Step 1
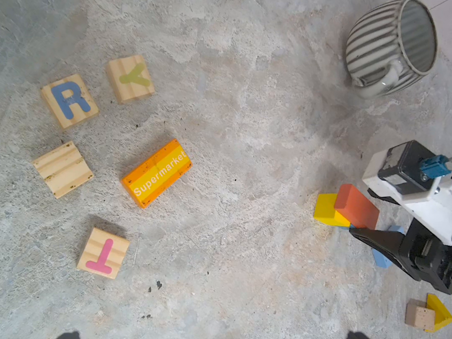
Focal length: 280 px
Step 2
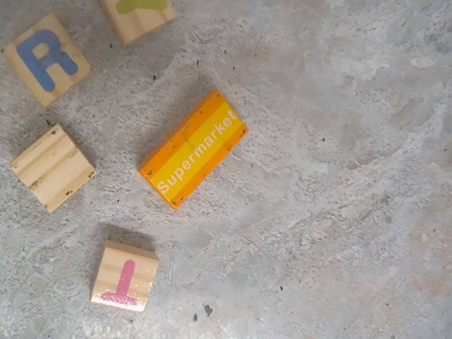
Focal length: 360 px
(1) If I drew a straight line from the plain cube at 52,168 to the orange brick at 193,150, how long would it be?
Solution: Approx. 71mm.
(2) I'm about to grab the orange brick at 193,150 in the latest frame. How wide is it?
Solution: Approx. 28mm.
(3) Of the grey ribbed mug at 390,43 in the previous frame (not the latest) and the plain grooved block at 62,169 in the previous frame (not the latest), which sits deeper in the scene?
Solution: The grey ribbed mug.
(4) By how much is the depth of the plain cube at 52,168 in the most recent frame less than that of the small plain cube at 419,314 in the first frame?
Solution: 258mm.
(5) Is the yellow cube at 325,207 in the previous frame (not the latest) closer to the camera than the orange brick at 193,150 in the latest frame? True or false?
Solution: False.
